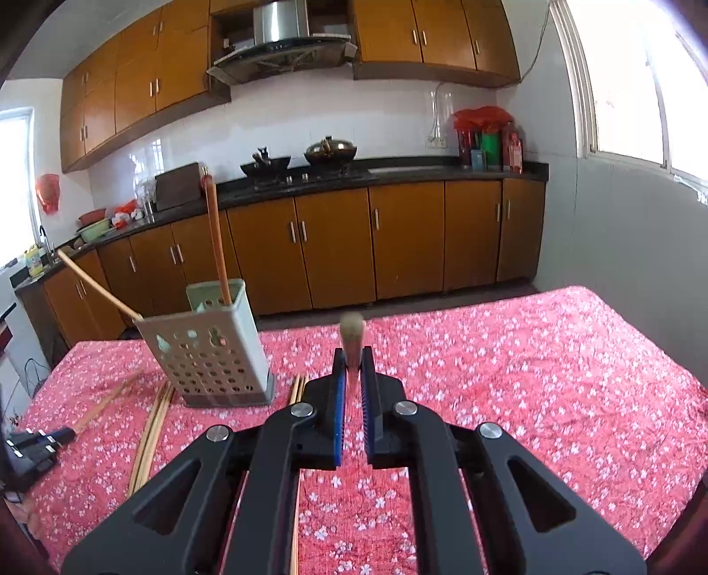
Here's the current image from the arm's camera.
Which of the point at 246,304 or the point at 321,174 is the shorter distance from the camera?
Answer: the point at 246,304
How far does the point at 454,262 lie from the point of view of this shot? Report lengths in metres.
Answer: 1.51 metres
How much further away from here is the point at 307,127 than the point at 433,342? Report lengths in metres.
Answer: 1.23 metres
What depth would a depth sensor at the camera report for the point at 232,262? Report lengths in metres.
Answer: 1.40 metres
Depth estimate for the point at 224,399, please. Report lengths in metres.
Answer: 0.28 metres
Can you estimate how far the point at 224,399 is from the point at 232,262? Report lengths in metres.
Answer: 1.26 metres
